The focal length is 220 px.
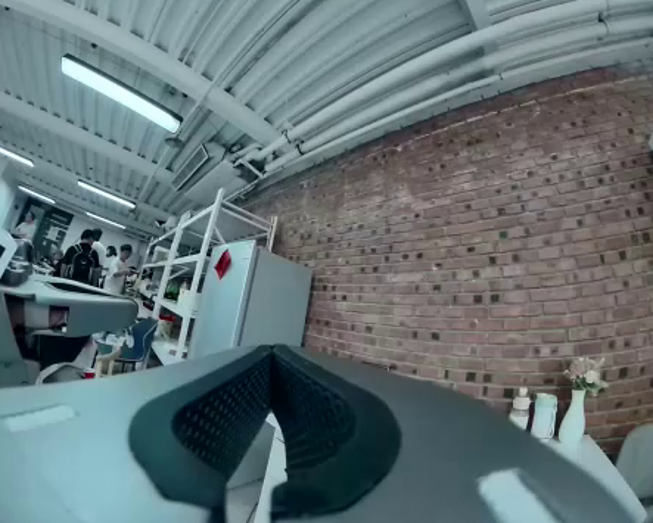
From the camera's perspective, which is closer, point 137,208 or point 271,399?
point 271,399

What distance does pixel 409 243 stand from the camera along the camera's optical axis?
1.272 m

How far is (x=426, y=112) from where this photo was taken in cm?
134.8

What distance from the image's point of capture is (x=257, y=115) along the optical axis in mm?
1770

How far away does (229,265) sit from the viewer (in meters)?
1.209

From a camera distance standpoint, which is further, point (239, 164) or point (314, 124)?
point (239, 164)

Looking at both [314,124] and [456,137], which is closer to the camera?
[456,137]

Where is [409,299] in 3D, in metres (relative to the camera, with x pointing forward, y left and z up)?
(1.191, -0.437, -0.204)

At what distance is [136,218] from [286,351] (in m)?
5.855

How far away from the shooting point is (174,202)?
11.760ft

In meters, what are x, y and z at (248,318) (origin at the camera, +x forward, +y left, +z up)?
(1.097, 0.394, -0.308)

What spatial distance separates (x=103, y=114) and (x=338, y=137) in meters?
2.916

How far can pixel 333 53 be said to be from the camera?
4.050 feet

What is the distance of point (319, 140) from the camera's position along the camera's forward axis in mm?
1610

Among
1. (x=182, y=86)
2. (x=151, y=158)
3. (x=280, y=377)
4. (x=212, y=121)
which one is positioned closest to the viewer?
(x=280, y=377)

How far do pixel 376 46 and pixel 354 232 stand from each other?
4.408ft

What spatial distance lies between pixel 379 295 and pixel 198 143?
2.598 m

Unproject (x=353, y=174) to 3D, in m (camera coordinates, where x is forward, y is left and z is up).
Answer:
(1.663, -0.223, 0.664)

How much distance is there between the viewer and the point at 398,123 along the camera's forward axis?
4.839ft

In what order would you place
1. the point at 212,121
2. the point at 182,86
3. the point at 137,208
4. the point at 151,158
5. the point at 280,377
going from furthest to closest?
1. the point at 137,208
2. the point at 151,158
3. the point at 212,121
4. the point at 182,86
5. the point at 280,377

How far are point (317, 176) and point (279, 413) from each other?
200.6 cm

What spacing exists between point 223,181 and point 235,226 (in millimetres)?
922

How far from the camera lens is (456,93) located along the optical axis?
3.575 ft
